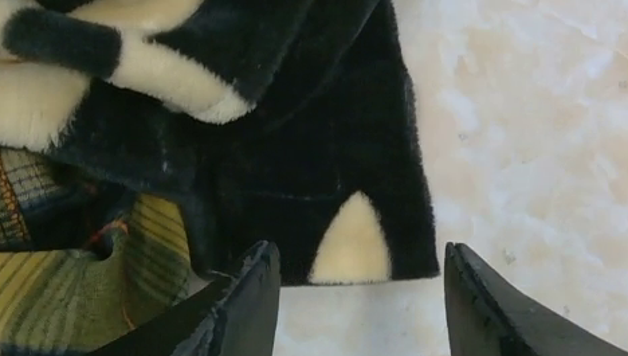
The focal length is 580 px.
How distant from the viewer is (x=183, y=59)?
18.1 centimetres

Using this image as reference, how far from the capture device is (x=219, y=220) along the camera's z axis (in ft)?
0.788

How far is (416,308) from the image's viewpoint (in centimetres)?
25.1

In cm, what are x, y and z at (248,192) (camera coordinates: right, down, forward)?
(-2.7, 0.6, 24.6)

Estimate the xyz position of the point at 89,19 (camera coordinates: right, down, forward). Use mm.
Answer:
(-64, -46, 172)

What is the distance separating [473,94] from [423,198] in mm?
68

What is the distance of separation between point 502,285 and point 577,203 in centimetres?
19.0

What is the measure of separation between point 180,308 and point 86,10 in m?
0.112

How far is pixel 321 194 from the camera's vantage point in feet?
0.825

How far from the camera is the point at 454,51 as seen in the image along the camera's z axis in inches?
11.75

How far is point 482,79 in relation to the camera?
29.4cm

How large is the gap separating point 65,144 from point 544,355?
0.143m

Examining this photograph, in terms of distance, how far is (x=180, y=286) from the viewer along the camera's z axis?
0.212 m

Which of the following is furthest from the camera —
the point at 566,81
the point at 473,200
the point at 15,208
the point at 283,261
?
the point at 566,81

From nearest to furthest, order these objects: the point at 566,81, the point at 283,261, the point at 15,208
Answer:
1. the point at 15,208
2. the point at 283,261
3. the point at 566,81

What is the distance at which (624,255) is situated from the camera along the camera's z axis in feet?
0.879

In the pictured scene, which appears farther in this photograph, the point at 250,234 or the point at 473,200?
the point at 473,200

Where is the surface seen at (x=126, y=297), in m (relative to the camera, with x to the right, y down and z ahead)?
(-0.060, 0.038, 0.190)

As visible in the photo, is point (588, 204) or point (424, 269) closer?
point (424, 269)

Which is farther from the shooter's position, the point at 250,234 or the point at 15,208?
the point at 250,234

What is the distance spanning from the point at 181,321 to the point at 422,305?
175 millimetres

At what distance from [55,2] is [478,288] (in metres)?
0.141

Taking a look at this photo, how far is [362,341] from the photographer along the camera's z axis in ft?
0.803
